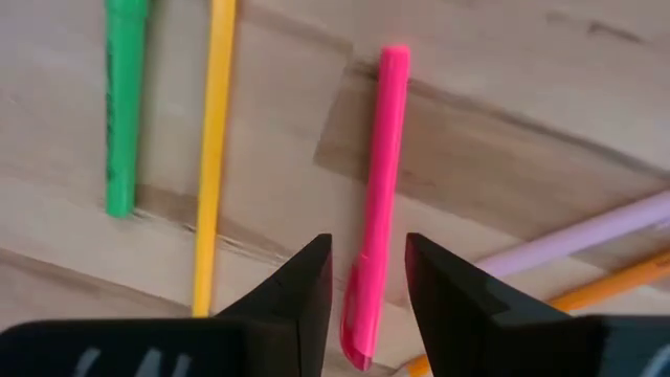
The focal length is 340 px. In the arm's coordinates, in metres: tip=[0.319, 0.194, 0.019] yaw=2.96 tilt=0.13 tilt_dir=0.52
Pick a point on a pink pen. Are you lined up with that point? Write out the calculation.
Pink pen: pixel (375, 199)
Where the gripper would land: (375, 213)
Error right in the picture ≈ 0.000 m
Error up in the picture ≈ 0.006 m
Picture right, in the arm's axes = (cos(yaw), sin(yaw)) = (cos(2.96), sin(2.96)) = (-0.984, 0.181)
Picture up, in the arm's axes = (-sin(yaw), cos(yaw)) = (-0.181, -0.984)
Move = error right · picture right + error up · picture up = 0.000 · (-0.984, 0.181) + 0.006 · (-0.181, -0.984) = (-0.001, -0.006) m
Goal = tip + move = (0.319, 0.194) + (-0.001, -0.006) = (0.318, 0.188) m
Distance to move = √((-0.001)² + (-0.006)²) = 0.006 m
Lined up (within 0.02 m)? 0.006 < 0.02, so yes
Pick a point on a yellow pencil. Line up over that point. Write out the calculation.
Yellow pencil: pixel (214, 157)
Where the gripper would land: (375, 213)
Error right in the picture ≈ -0.059 m
Error up in the picture ≈ 0.021 m
Picture right, in the arm's axes = (cos(yaw), sin(yaw)) = (cos(2.96), sin(2.96)) = (-0.984, 0.181)
Picture up, in the arm's axes = (-sin(yaw), cos(yaw)) = (-0.181, -0.984)
Move = error right · picture right + error up · picture up = -0.059 · (-0.984, 0.181) + 0.021 · (-0.181, -0.984) = (0.054, -0.031) m
Goal = tip + move = (0.319, 0.194) + (0.054, -0.031) = (0.373, 0.163) m
Distance to move = √(0.054² + (-0.031)²) = 0.062 m
Lined up before moving (within 0.02 m)? 0.062 ≥ 0.02, so no
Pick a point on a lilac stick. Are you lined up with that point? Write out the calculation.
Lilac stick: pixel (587, 243)
Where the gripper would land: (375, 213)
Error right in the picture ≈ 0.083 m
Error up in the picture ≈ -0.011 m
Picture right, in the arm's axes = (cos(yaw), sin(yaw)) = (cos(2.96), sin(2.96)) = (-0.984, 0.181)
Picture up, in the arm's axes = (-sin(yaw), cos(yaw)) = (-0.181, -0.984)
Move = error right · picture right + error up · picture up = 0.083 · (-0.984, 0.181) + (-0.011) · (-0.181, -0.984) = (-0.080, 0.026) m
Goal = tip + move = (0.319, 0.194) + (-0.080, 0.026) = (0.239, 0.220) m
Distance to move = √((-0.080)² + 0.026²) = 0.084 m
Lined up (within 0.02 m)? 0.084 ≥ 0.02, so no
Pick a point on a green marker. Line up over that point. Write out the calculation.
Green marker: pixel (124, 100)
Where the gripper would land: (375, 213)
Error right in the picture ≈ -0.084 m
Error up in the picture ≈ 0.042 m
Picture right, in the arm's axes = (cos(yaw), sin(yaw)) = (cos(2.96), sin(2.96)) = (-0.984, 0.181)
Picture up, in the arm's axes = (-sin(yaw), cos(yaw)) = (-0.181, -0.984)
Move = error right · picture right + error up · picture up = -0.084 · (-0.984, 0.181) + 0.042 · (-0.181, -0.984) = (0.075, -0.057) m
Goal = tip + move = (0.319, 0.194) + (0.075, -0.057) = (0.394, 0.137) m
Distance to move = √(0.075² + (-0.057)²) = 0.094 m
Lined up before moving (within 0.02 m)? 0.094 ≥ 0.02, so no
